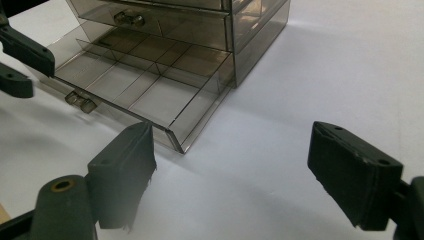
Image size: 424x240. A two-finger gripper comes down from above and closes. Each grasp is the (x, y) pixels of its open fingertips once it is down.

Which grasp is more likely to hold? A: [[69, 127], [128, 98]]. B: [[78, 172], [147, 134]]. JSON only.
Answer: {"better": "A", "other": "finger_hits_object"}

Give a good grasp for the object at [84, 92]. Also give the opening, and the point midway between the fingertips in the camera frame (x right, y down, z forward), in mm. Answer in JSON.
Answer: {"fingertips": [[85, 128], [115, 100]], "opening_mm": 36, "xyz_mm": [-98, -6, 194]}

